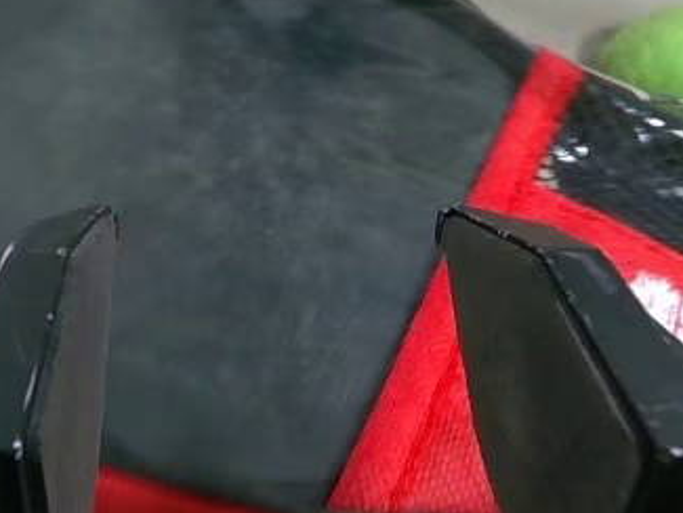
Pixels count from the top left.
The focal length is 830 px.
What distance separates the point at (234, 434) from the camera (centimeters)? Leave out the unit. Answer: 14.1
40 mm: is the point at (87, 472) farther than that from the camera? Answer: Yes
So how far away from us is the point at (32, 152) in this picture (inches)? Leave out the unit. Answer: 6.9
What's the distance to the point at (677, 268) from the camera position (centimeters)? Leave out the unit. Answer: 18.5
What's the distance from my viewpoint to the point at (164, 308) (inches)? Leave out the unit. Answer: 6.2
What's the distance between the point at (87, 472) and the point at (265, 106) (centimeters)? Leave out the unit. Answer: 13.8
